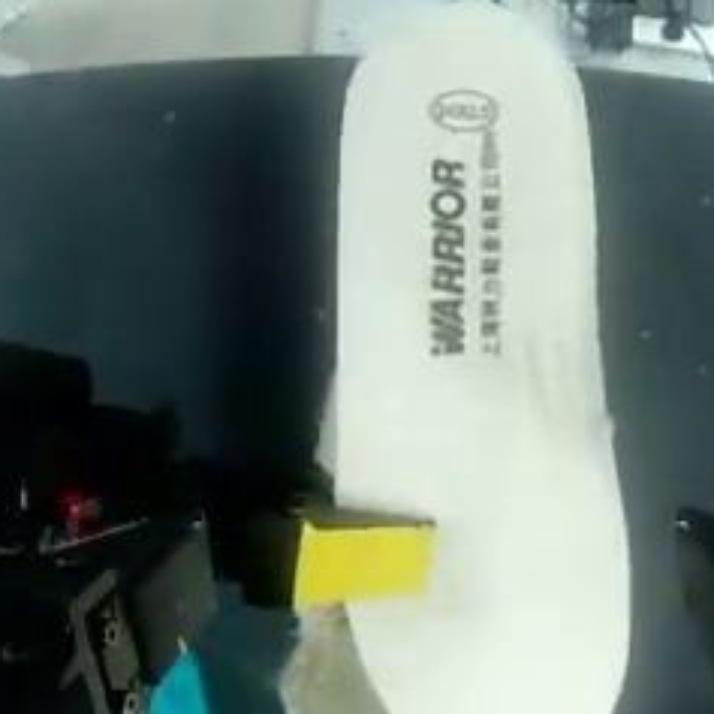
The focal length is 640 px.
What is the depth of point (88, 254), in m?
0.367
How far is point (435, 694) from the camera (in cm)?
16.5
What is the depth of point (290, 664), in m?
0.238
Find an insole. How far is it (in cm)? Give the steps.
Location: (465, 414)
Opposite edges: (331, 407), (601, 382)
Size in the image = sqrt((601 - 331)^2 + (407 - 382)^2) = 271 px
Real size ≈ 7.1 cm
Distance from the camera = focal length * real size / size in the image = 640 * 7.1 / 271 = 16.8 cm
